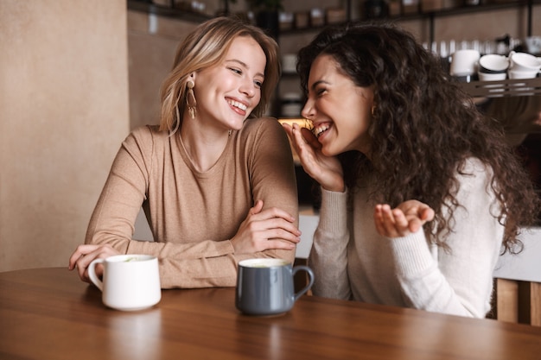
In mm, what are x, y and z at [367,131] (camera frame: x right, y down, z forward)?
(214, -107, 1283)

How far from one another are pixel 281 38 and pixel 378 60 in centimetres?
369

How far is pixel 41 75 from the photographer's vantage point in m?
2.23

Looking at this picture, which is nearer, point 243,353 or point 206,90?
point 243,353

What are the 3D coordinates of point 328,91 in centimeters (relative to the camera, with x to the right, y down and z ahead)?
(13, -20, 128)

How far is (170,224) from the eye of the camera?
1475 mm

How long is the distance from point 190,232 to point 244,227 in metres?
0.26

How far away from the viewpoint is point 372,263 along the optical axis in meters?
1.29

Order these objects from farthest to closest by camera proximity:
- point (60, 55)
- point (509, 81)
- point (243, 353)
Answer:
point (60, 55) > point (509, 81) > point (243, 353)

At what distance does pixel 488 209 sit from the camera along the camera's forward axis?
45.6 inches

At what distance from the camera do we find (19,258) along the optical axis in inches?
87.1

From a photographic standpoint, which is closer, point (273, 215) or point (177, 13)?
point (273, 215)

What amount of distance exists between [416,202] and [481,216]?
22cm

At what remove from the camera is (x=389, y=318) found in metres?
0.88

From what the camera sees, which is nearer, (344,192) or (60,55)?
(344,192)

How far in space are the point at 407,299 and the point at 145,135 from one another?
31.1 inches

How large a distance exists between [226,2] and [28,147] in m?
2.73

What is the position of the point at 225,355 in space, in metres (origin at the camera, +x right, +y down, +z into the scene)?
(-0.06, 0.22, 0.72)

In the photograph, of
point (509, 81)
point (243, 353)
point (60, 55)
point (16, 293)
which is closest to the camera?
point (243, 353)

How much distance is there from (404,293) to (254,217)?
35 cm

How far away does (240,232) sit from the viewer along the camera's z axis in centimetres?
124

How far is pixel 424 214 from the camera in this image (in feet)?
3.15

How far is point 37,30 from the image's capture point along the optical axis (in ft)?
7.29
